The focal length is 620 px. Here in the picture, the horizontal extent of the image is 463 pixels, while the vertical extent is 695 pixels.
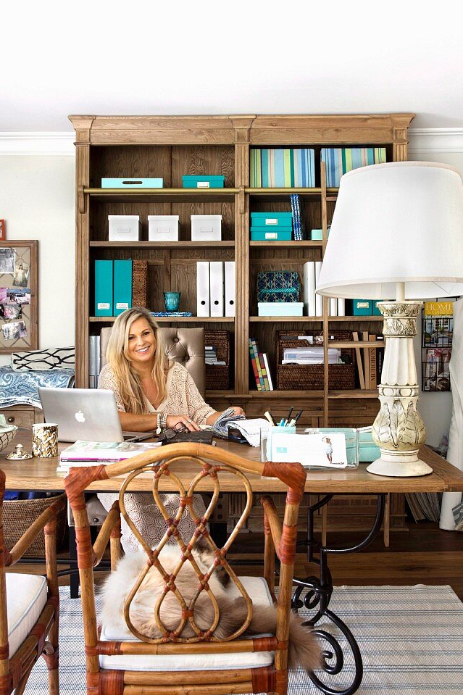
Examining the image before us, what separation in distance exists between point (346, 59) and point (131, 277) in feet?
5.63

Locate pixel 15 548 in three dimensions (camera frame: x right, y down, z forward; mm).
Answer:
(-499, 464, 1440)

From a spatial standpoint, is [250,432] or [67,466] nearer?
[67,466]

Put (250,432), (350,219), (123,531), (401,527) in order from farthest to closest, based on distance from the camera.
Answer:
(401,527), (123,531), (250,432), (350,219)

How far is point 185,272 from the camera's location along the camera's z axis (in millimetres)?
4113

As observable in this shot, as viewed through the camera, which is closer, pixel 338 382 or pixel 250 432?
pixel 250 432

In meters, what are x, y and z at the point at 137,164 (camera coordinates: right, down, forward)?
(-0.61, -1.19, 4.10)

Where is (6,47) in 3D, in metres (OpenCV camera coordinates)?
(-1.04, -1.38, 2.94)

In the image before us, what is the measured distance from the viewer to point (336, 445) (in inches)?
69.7

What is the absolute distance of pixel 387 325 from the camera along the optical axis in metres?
1.83

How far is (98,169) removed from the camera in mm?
4059

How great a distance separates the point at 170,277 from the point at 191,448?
3031 mm

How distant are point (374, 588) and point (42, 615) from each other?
169cm

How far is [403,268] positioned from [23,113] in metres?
2.97

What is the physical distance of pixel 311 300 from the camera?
3.84m

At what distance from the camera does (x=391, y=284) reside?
2081mm

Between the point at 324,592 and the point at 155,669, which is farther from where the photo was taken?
the point at 324,592

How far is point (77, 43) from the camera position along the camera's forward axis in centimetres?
288

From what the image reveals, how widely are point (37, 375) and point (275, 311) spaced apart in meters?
1.48

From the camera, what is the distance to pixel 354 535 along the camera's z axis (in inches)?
142

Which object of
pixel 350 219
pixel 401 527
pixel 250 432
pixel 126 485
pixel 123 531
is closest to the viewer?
pixel 126 485

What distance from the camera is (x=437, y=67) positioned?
3.08 m

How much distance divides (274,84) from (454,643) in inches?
108
